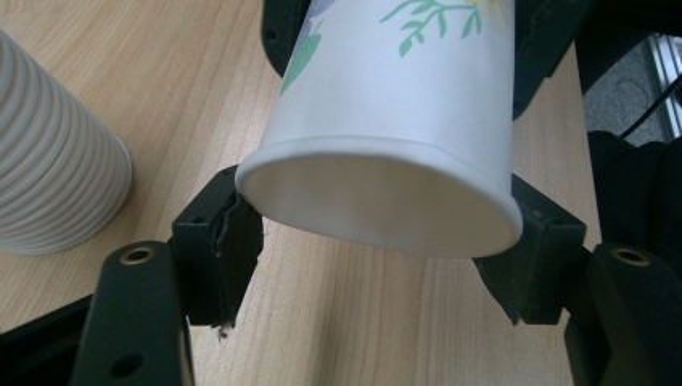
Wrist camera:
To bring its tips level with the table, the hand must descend 0.064 meters.
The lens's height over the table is 0.167 meters.
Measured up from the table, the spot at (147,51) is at 0.000 meters.
